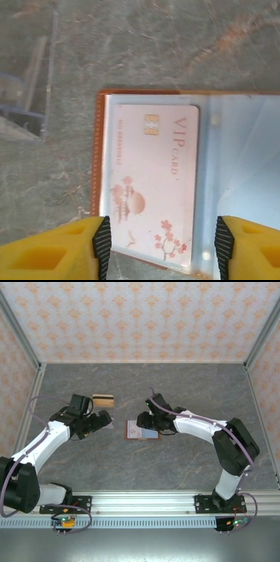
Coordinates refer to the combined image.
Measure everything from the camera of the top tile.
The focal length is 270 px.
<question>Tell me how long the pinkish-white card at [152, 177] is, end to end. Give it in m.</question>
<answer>0.087 m.</answer>
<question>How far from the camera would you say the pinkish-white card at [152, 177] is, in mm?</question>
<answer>154 mm.</answer>
